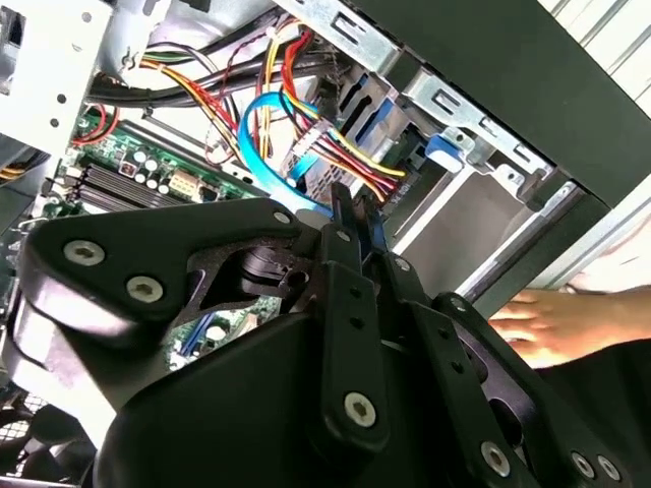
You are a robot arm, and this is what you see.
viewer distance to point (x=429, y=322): 96 mm.
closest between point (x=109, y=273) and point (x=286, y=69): Point (x=109, y=273).
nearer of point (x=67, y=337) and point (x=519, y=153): Point (x=67, y=337).
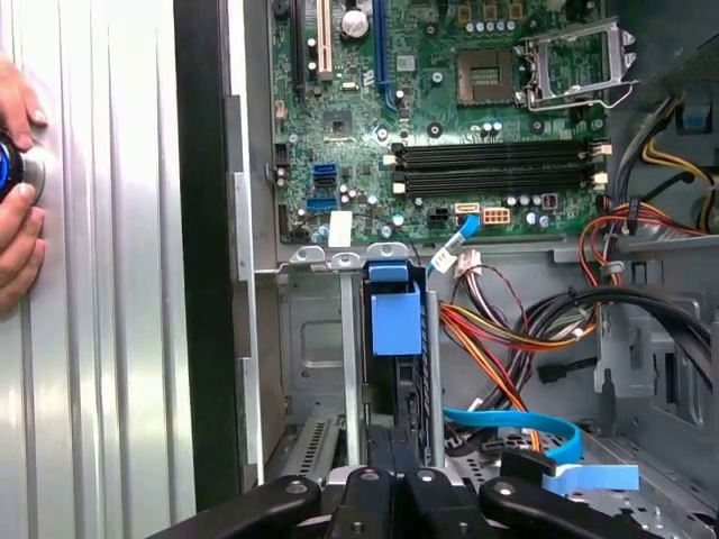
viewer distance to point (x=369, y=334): 197 mm.
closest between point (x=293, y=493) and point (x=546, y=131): Point (x=293, y=493).
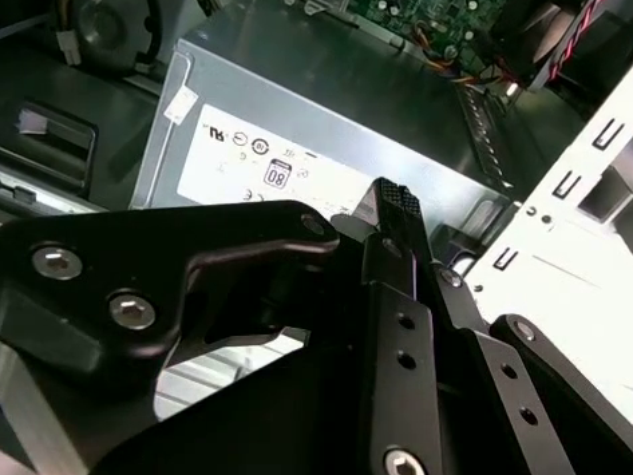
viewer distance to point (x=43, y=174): 226 mm.
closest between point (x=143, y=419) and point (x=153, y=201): Point (x=143, y=419).
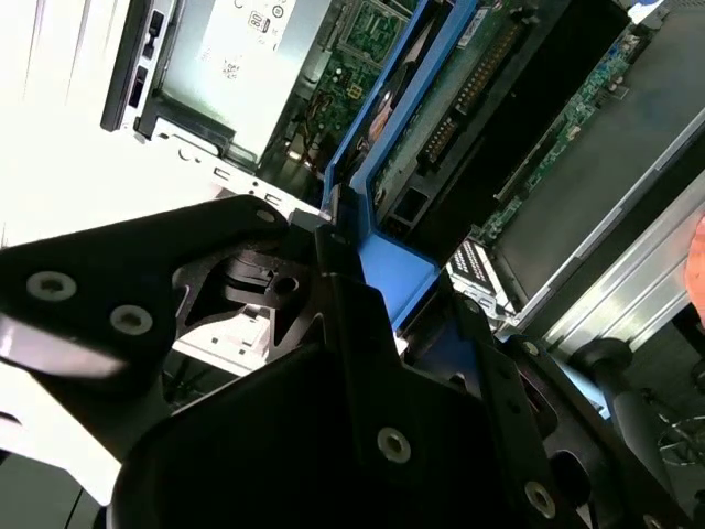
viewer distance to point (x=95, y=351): 62 mm.
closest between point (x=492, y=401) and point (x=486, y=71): Point (x=492, y=401).
